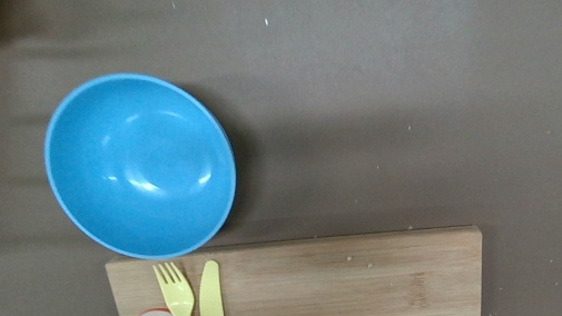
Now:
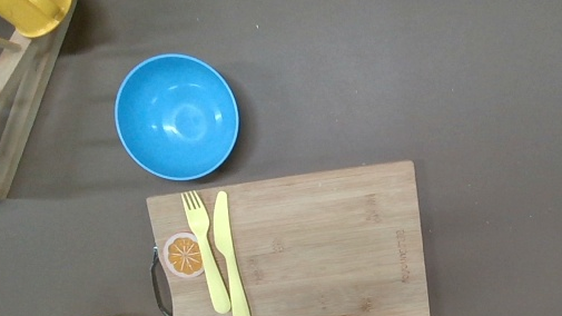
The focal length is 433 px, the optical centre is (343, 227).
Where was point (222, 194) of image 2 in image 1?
[211, 264]
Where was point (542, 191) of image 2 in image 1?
out of view
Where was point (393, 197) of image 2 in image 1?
[448, 277]
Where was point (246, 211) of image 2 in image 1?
[245, 287]
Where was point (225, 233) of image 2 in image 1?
[216, 313]
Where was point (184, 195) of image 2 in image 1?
[157, 266]
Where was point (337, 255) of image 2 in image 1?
out of view
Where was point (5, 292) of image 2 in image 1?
out of view
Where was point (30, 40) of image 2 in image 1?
out of view
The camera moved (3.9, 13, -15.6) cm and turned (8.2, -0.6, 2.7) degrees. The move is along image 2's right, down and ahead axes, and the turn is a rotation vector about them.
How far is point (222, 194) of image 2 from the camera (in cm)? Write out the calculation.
In image 1: (211, 264)
Lens distortion: small
Without the rotation = (211, 264) rotated by (-8.2, 0.6, -2.7) degrees = (216, 334)
Parallax in y = 334 - 194 = 140 px
Pixels from centre = 334 - 227 = 107 px
Depth = (focal length * move down - pixels from centre * move ahead) / parallax = (433 * 13 - 107 * (-15.6)) / 140 = (5629 - (-1669.2)) / 140 = 7298.2 / 140 = 52.1 cm
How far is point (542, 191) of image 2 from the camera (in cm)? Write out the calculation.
In image 1: out of view, so can't triangulate
Depth ~ 54.4 cm
